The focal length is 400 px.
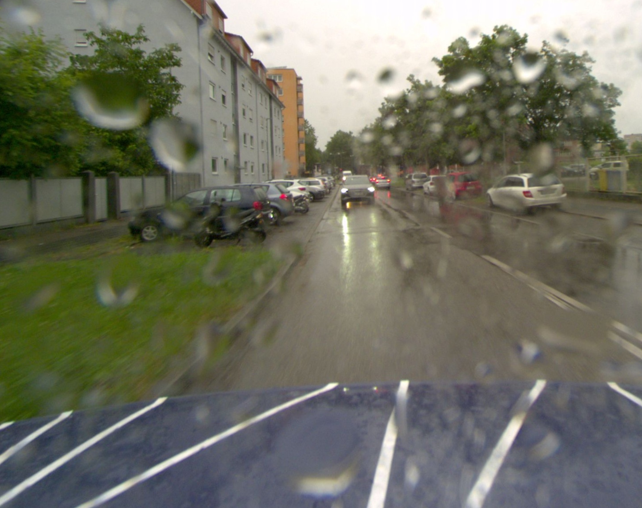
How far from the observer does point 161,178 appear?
22.9 metres

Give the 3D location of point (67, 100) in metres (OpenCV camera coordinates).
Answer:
(-7.33, -4.68, 13.26)

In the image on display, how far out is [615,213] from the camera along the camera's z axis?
1195 cm

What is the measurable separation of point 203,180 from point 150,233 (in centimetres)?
1756

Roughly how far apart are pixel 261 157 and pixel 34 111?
33741 millimetres

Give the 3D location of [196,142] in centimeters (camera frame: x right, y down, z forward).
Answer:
(-789, -753, 2824)

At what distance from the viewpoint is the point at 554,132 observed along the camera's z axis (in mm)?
22517

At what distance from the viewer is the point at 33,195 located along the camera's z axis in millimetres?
14542

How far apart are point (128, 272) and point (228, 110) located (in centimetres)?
2900

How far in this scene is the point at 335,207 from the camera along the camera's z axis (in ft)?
72.4

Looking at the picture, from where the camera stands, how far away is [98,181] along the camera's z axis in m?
18.0

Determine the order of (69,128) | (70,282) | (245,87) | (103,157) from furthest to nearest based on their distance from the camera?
(245,87) → (103,157) → (69,128) → (70,282)

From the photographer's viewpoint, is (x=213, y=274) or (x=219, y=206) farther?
(x=219, y=206)

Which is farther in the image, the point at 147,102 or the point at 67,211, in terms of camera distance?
the point at 147,102

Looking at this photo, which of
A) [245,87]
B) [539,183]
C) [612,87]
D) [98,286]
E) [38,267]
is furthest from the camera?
[245,87]

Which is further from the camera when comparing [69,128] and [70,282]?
[69,128]

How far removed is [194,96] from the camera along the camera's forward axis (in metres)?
27.7

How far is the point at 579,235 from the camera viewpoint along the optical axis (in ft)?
30.7

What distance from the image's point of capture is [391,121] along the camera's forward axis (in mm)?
44303

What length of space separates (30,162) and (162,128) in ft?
26.2

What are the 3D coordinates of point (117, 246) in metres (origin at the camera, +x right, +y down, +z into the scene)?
(-5.00, -0.32, 11.87)

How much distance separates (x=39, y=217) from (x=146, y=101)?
7.97 metres

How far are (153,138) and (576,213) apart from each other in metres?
20.7
